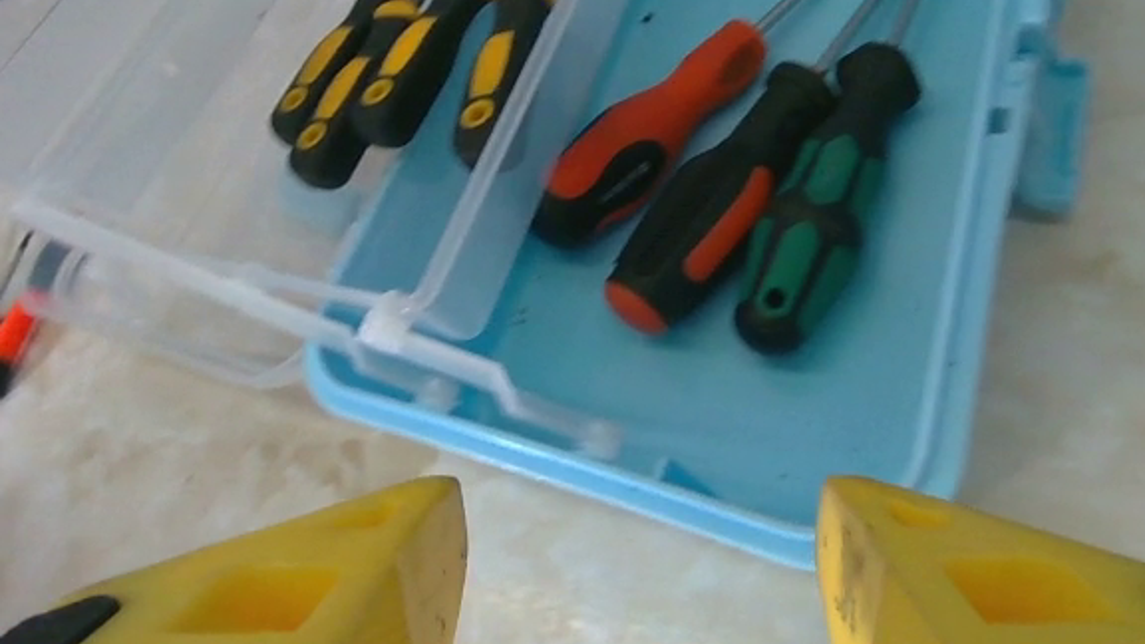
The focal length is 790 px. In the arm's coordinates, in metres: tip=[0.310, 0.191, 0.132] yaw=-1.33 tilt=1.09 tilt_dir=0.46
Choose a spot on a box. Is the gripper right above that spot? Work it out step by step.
Box: at (975, 334)
Where the gripper would land: (826, 629)
Gap right in the image ≈ 0.044 m
Gap up in the image ≈ 0.039 m
Image right, in the arm's axes = (cos(yaw), sin(yaw)) = (cos(-1.33), sin(-1.33)) = (0.238, -0.971)
Image up, in the arm's axes = (-sin(yaw), cos(yaw)) = (0.971, 0.238)
Move = gap right × image right + gap up × image up = 0.044 × (0.238, -0.971) + 0.039 × (0.971, 0.238) = (0.048, -0.033) m
Goal = tip + move = (0.310, 0.191) + (0.048, -0.033) = (0.358, 0.158) m
Distance to move = √(0.048² + (-0.033)²) = 0.058 m
Lined up (within 0.02 m)? 0.058 ≥ 0.02, so no
